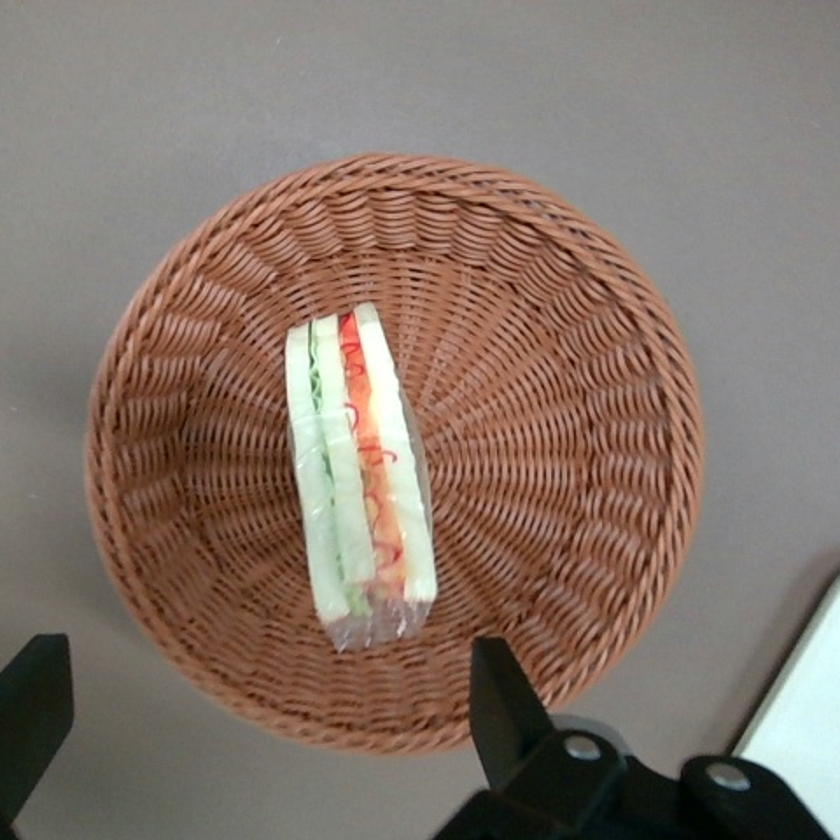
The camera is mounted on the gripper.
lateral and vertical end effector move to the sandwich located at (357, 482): right 26mm; up 11mm
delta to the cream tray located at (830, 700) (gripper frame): right 308mm; down 144mm; forward 210mm
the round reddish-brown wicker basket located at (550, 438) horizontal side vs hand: right
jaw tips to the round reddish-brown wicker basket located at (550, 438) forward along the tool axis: 200mm
